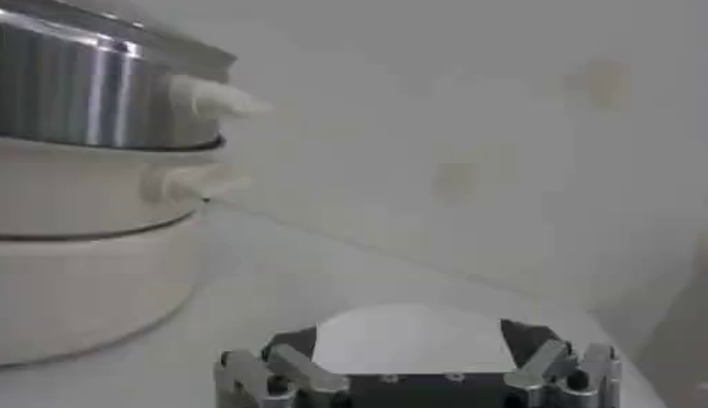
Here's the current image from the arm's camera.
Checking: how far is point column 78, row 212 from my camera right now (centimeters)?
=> 27.8
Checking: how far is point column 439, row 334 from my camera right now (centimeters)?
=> 44.0
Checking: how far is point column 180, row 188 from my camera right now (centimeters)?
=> 30.9
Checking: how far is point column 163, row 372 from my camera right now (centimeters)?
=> 32.5
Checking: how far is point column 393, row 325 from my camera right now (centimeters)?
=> 42.5
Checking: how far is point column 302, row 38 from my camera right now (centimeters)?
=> 64.4
